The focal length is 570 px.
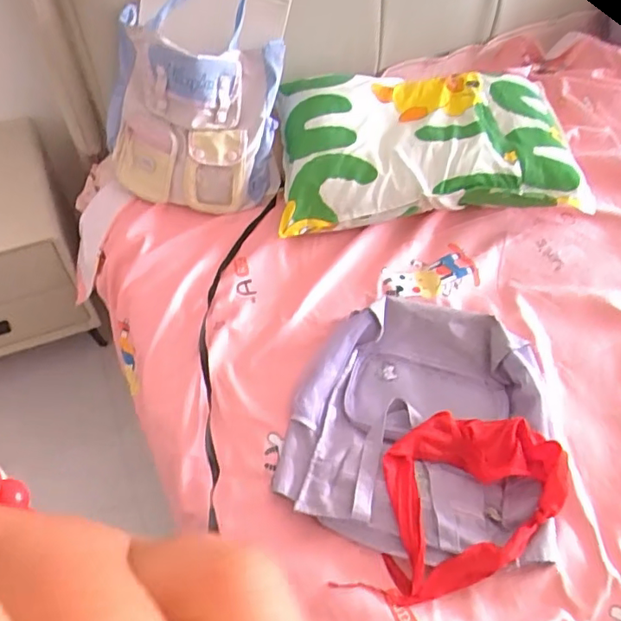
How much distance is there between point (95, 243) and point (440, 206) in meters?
0.644

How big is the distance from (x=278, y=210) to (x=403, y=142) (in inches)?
9.64

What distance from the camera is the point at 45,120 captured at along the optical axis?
119.6 centimetres

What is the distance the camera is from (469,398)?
0.827 meters

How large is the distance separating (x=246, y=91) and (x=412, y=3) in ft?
2.142

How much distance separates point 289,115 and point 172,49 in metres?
0.230

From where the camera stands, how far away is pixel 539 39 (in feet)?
3.423

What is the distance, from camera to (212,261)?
0.989 meters

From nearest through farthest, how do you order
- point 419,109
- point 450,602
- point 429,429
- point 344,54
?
point 450,602 → point 429,429 → point 419,109 → point 344,54

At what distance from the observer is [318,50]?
1523mm

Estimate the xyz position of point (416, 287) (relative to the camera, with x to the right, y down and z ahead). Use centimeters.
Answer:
(17.1, -3.7, 92.0)

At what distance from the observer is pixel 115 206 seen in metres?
1.070

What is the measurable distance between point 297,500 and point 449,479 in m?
0.200

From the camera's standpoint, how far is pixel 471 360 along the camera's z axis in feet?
2.786

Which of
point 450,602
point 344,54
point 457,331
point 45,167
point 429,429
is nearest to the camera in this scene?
point 450,602

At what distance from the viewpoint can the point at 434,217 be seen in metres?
0.955

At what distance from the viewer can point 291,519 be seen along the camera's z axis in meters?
0.738

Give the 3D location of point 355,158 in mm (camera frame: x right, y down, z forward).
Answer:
(73, -247, 927)

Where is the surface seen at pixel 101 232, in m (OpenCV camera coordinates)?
(-0.398, -0.149, 1.085)

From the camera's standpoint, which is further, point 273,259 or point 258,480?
point 273,259

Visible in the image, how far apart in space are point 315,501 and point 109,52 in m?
0.913

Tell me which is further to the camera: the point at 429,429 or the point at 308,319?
the point at 308,319
